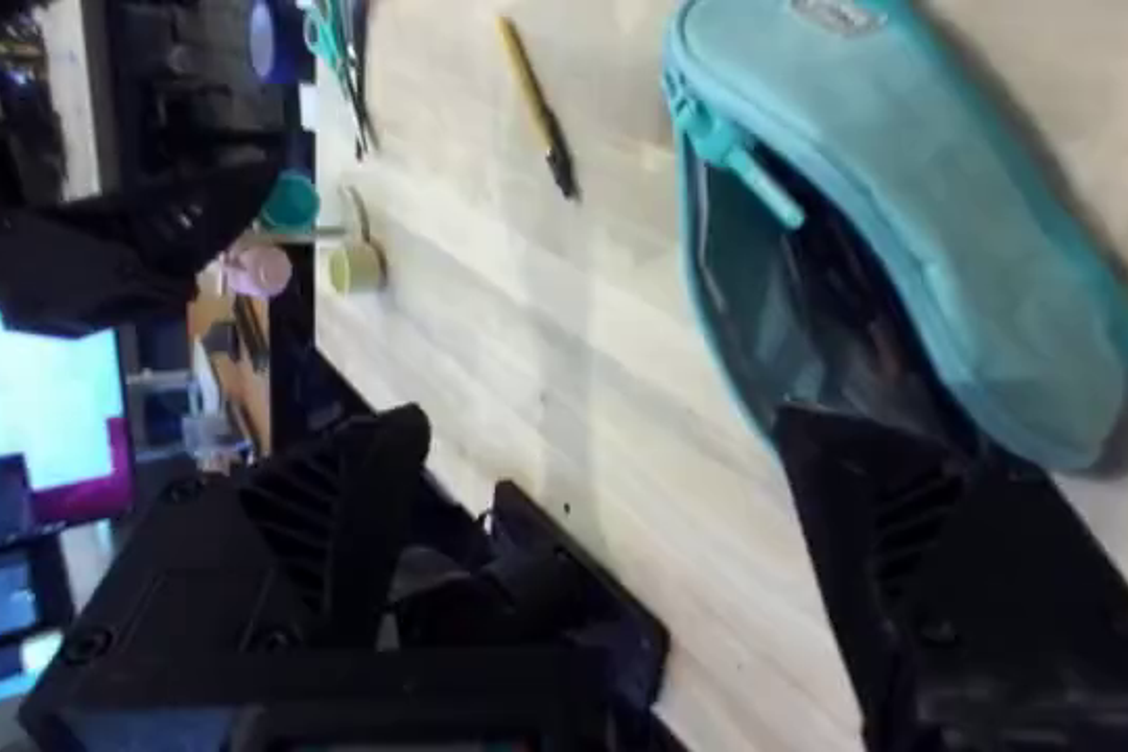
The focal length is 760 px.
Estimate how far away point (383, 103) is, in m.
0.706
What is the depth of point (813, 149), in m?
0.237
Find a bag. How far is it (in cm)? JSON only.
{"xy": [901, 272], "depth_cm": 22.7}
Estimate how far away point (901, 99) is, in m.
0.260
